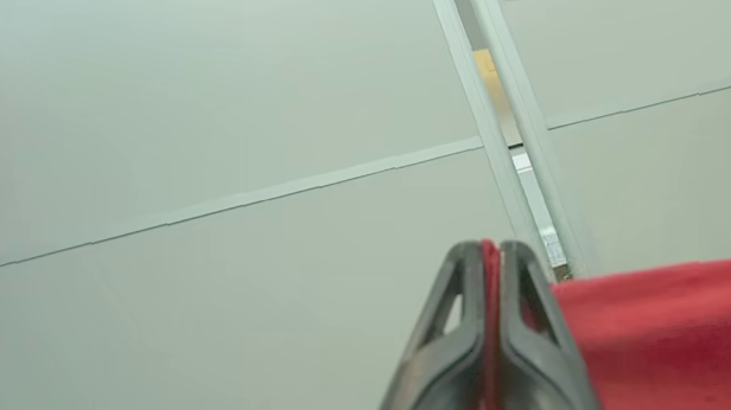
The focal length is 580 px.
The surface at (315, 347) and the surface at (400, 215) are 19.8 cm apart.
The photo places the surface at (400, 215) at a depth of 76.2 cm.
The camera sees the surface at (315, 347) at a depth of 70.7 cm.
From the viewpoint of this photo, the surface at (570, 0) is 89.0 cm away.
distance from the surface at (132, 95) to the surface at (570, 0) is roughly 66.9 cm
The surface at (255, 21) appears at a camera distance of 91.6 cm.
